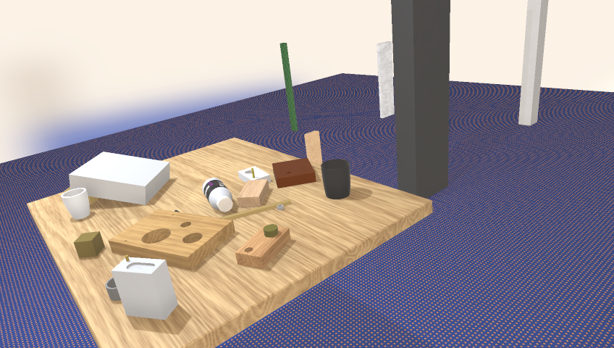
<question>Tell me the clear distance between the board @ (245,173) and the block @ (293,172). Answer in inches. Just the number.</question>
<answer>0.4</answer>
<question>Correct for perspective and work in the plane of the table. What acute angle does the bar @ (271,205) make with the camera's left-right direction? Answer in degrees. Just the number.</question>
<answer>21</answer>
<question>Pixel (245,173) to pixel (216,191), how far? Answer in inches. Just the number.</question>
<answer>6.2</answer>
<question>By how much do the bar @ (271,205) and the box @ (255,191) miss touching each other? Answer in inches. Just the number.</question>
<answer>0.5</answer>
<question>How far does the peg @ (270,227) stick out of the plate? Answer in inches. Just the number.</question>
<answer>0.5</answer>
